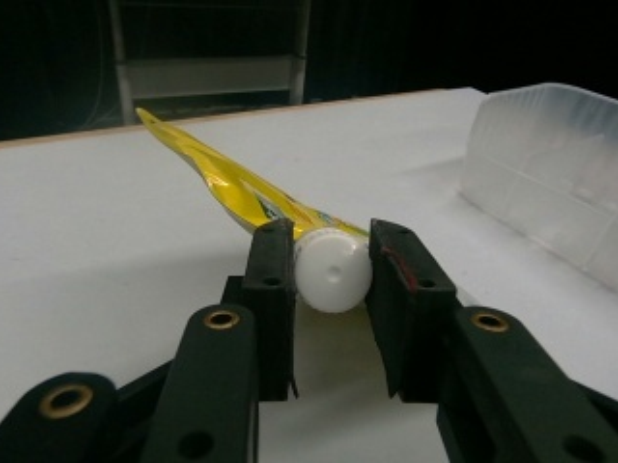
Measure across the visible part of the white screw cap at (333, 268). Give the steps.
True size: about 2.1 cm
Edges: (333, 228), (333, 311)
Apparent size = 311 - 228 = 83 px
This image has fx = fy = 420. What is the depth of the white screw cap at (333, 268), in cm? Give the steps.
Depth = focal length * true size / apparent size = 420 * 2.1 / 83 = 10.6 cm
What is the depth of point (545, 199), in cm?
33.3
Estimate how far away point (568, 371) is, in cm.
25.0
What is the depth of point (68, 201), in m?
0.342
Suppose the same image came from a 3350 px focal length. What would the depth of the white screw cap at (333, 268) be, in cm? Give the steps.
Depth = focal length * true size / apparent size = 3350 * 2.1 / 83 = 84.8 cm
